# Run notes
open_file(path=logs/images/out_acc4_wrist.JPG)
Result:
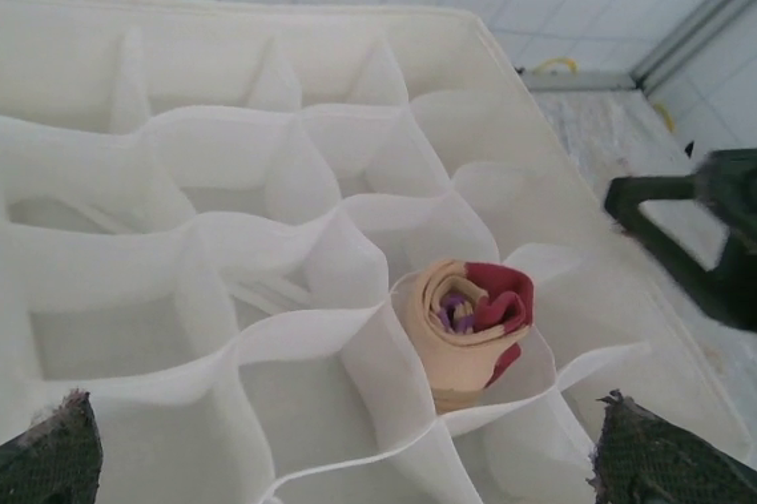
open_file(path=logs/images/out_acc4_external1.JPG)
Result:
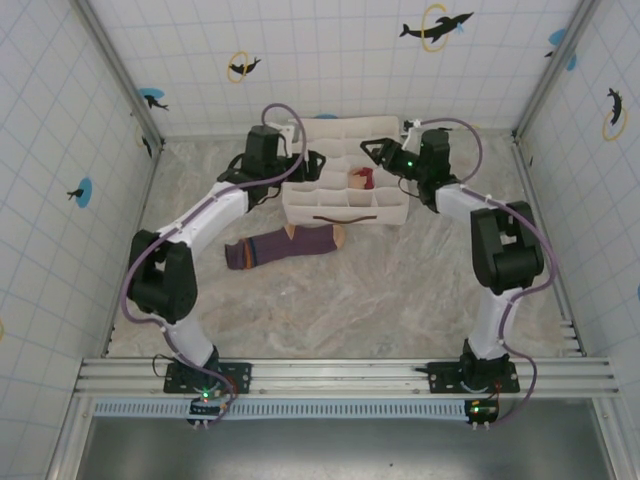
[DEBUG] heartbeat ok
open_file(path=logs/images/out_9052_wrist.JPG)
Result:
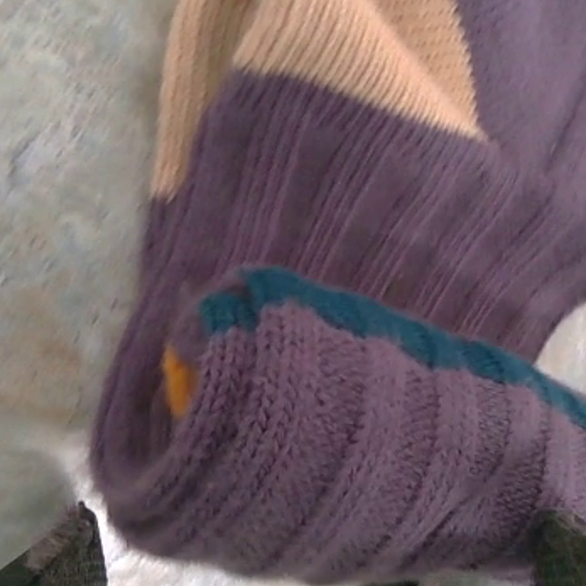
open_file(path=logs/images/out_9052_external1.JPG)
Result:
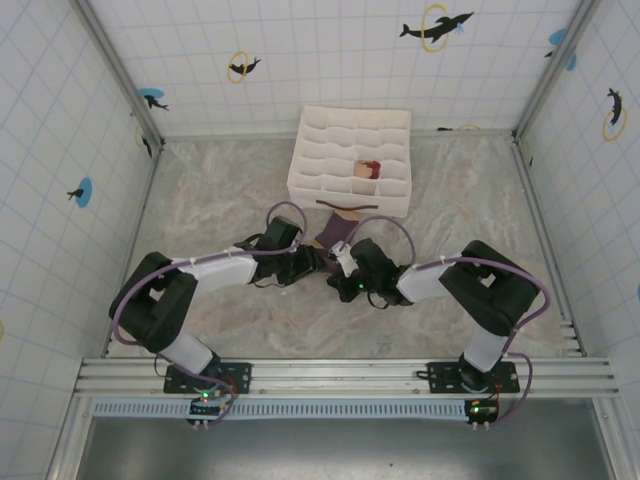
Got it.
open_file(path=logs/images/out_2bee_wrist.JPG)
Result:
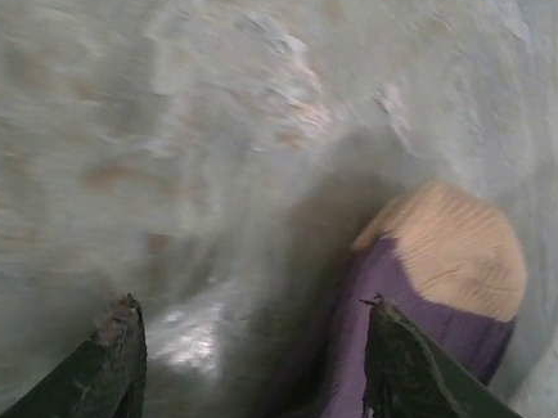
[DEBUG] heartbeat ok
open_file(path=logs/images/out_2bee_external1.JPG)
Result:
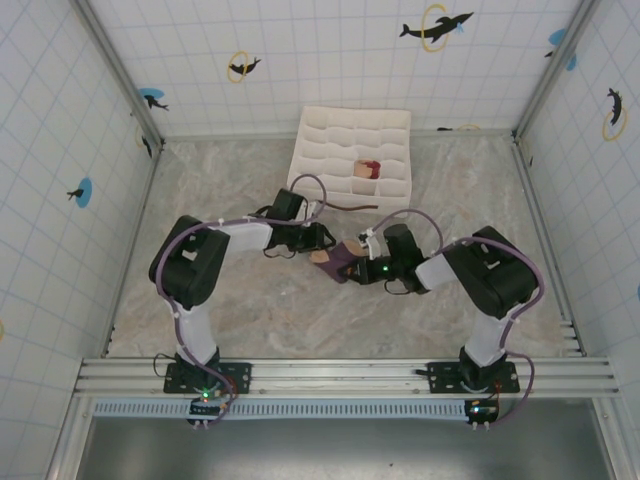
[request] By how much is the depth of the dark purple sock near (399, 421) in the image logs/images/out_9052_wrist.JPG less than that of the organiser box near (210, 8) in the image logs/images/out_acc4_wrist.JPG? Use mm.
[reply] 213
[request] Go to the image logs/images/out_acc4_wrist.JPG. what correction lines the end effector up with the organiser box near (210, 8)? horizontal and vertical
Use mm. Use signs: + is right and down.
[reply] -77, -60
